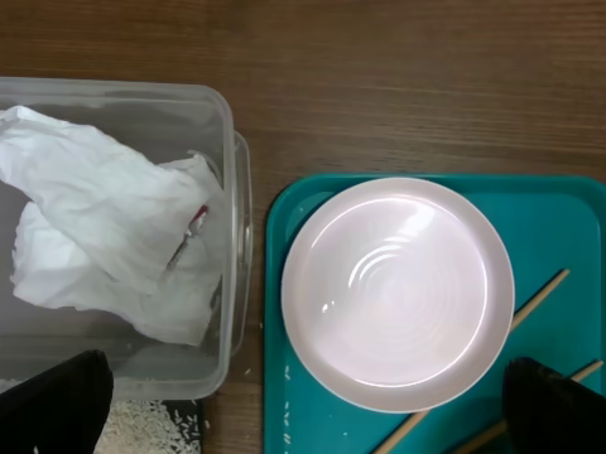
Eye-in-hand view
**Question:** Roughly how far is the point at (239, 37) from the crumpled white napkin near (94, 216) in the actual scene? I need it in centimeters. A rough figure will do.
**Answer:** ~19 centimeters

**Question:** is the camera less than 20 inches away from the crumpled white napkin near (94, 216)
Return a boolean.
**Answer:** true

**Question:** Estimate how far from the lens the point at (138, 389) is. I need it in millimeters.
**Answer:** ~239 millimeters

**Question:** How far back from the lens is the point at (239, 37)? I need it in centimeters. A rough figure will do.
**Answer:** ~35 centimeters

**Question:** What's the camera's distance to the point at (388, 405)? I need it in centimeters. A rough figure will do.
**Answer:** ~32 centimeters

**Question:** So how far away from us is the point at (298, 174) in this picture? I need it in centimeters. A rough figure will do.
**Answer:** ~35 centimeters

